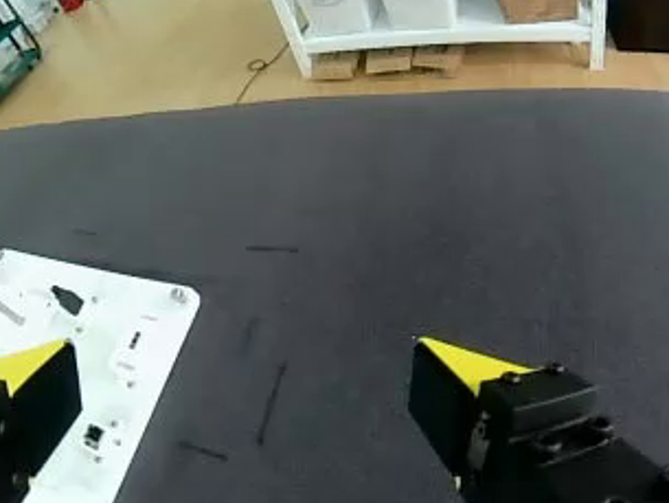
depth excess of point (395, 126) over point (652, 194) ... 11 centimetres
point (121, 446) camera depth ... 28 centimetres
distance camera to point (211, 389) ... 31 centimetres
